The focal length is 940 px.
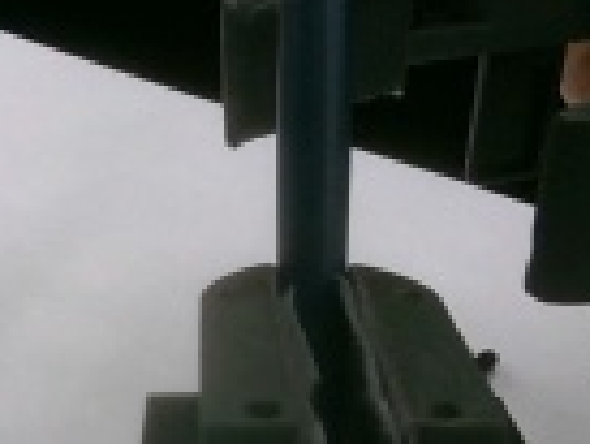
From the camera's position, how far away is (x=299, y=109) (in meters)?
0.094

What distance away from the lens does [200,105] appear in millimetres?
488

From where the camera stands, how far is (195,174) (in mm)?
409

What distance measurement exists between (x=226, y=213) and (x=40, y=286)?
10.5cm

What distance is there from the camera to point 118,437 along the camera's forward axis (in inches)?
9.51

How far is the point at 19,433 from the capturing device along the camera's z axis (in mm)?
232

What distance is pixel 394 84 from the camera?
0.554 feet

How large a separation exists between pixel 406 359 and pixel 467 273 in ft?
1.082

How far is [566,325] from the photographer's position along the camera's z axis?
0.380 m

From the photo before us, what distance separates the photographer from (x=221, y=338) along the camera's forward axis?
77mm

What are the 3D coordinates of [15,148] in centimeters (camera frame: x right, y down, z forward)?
(-11.6, -3.0, 38.1)

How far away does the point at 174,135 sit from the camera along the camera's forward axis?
0.442m

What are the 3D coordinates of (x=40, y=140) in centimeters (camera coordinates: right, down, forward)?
(-10.9, -3.5, 39.4)

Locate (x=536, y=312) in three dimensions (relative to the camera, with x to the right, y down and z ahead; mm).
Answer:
(96, 37, 383)
